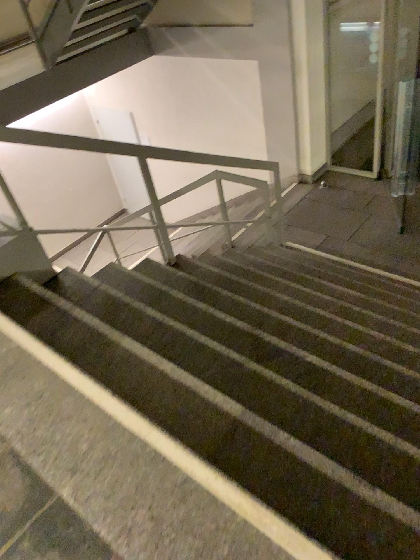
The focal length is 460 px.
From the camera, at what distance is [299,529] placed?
49.5 inches

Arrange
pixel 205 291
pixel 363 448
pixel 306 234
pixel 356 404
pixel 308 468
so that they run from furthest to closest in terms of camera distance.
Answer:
pixel 306 234 > pixel 205 291 > pixel 356 404 > pixel 363 448 > pixel 308 468

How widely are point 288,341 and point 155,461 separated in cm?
117

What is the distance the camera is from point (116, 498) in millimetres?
1323

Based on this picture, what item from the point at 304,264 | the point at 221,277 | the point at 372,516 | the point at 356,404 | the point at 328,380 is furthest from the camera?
the point at 304,264

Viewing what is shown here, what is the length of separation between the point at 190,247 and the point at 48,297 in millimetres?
2051

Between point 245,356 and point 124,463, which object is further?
point 245,356

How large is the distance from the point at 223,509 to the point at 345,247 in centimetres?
386

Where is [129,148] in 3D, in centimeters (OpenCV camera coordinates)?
(-49, -76, 282)

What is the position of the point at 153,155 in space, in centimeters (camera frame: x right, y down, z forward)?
(-35, -74, 290)

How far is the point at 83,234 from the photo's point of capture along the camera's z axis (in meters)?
2.84

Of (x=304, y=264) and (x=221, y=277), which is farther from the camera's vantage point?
(x=304, y=264)

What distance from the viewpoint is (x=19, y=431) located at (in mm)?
1562

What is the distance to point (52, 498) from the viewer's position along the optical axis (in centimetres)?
136

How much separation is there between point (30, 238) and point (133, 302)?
71 centimetres

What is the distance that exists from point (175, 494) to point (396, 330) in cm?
189

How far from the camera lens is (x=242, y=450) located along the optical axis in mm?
1538

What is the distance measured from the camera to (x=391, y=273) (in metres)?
4.05

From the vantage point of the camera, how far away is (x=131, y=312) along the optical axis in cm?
241

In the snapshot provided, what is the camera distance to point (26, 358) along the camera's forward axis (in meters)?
1.83

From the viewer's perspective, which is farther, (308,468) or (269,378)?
(269,378)

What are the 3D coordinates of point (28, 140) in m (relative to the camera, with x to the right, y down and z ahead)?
(-0.93, -0.69, 2.40)

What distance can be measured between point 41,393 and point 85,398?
181 mm
